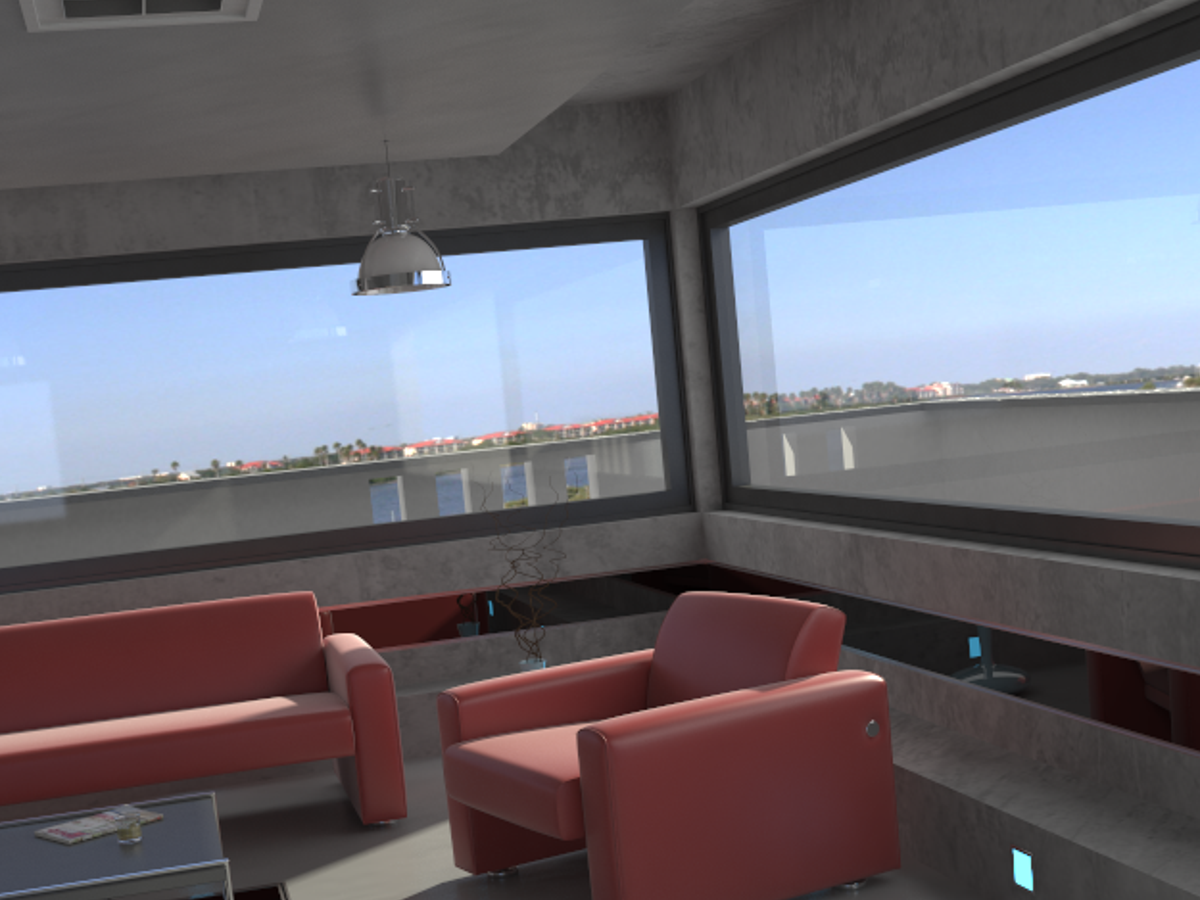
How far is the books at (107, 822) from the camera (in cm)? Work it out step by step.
Edges: (40, 838), (155, 811)
Real size: about 37.3 cm
Size in the image = sqrt((155 - 40)^2 + (838 - 811)^2) = 118 px
Focal length: about 1700 px
Depth = focal length * real size / size in the image = 1700 * 37.3 / 118 = 537.4 cm
